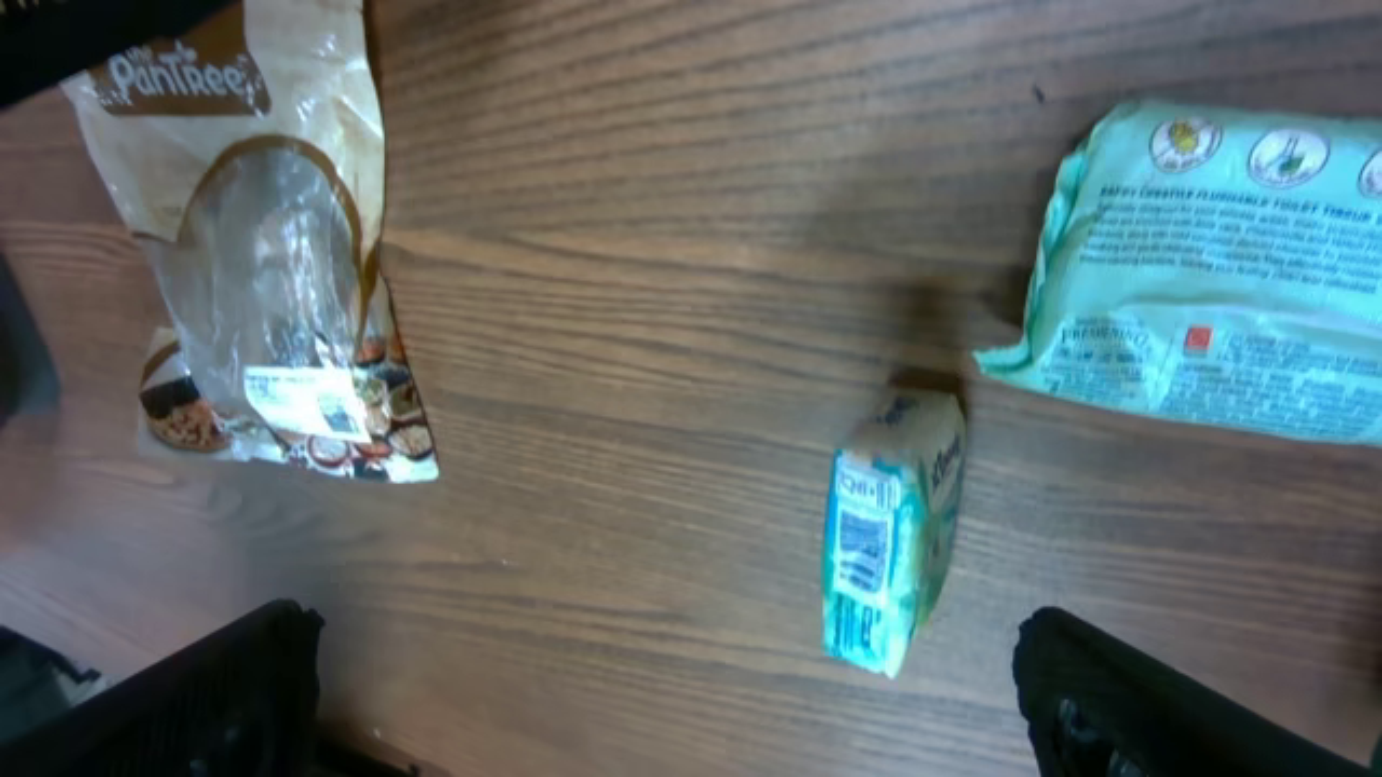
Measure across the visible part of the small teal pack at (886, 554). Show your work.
True size ≈ 8.2 cm
Opposite edges: (872, 670), (907, 391)
Size in pixels = √((907 − 872)² + (670 − 391)²) = 281 px
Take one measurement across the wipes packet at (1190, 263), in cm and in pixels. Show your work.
True size ≈ 7.3 cm
Opposite edges: (1177, 419), (1204, 108)
Size in pixels = √((1204 − 1177)² + (419 − 108)²) = 312 px
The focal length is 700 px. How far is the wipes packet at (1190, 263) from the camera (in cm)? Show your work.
Distance = focal length × true size / size in pixels = 700 × 7.3 / 312 = 16.4 cm
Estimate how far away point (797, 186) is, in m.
0.21
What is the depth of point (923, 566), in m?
0.20
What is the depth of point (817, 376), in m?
0.24
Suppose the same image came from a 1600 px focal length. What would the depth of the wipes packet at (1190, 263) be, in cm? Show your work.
Distance = focal length × true size / size in pixels = 1600 × 7.3 / 312 = 37.4 cm
